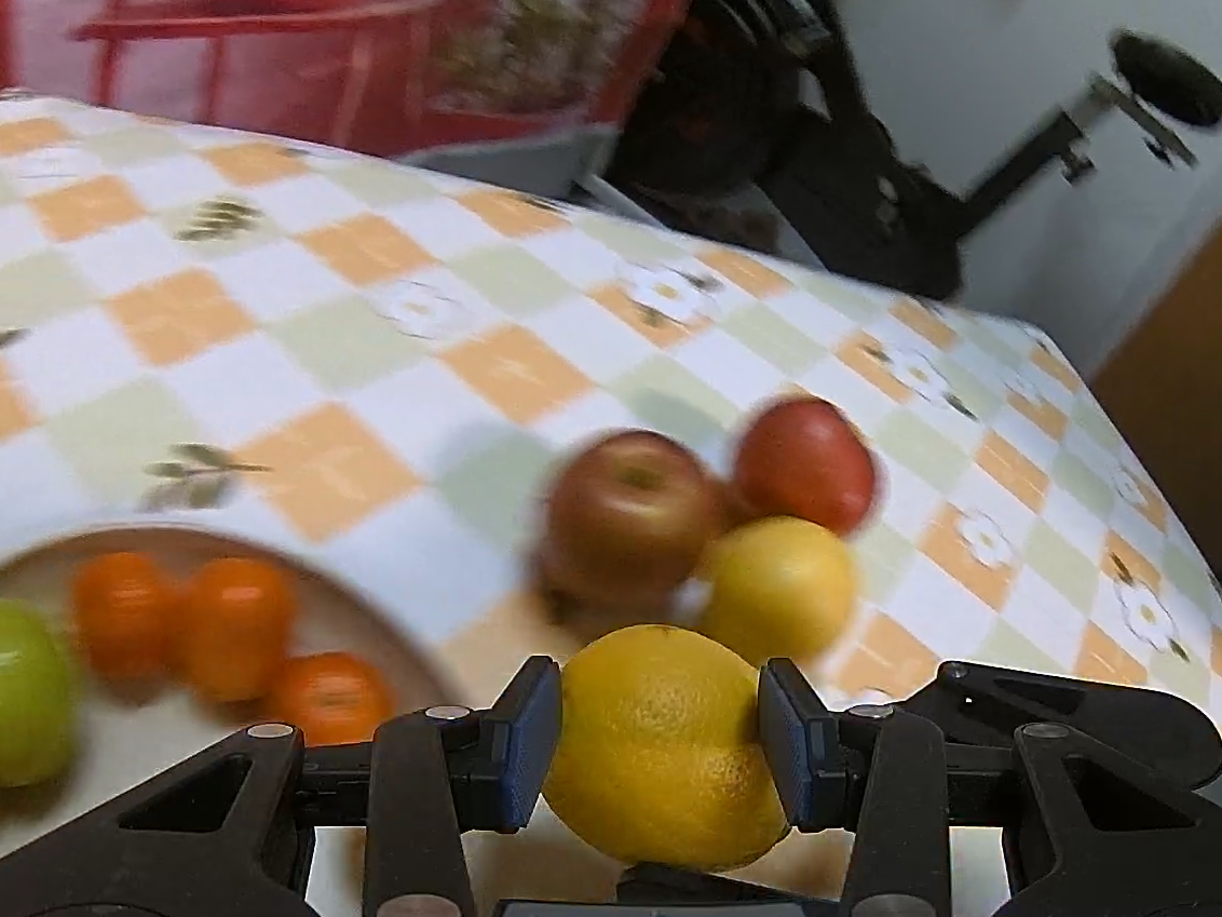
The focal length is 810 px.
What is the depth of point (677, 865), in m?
0.155
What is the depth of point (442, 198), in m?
0.445
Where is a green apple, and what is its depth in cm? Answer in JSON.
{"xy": [9, 690], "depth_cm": 14.9}
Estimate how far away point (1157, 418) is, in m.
0.866
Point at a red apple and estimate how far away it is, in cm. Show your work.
Position in the image: (806, 466)
Edge pixels: (739, 445), (878, 477)
Apparent span = sqrt((878 - 739)^2 + (477 - 445)^2) = 143 px
Physical span: about 6.0 cm
Distance = focal length * physical span / apparent span = 810 * 6.0 / 143 = 34.0 cm
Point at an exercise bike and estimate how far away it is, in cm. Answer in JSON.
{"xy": [722, 120], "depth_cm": 133.6}
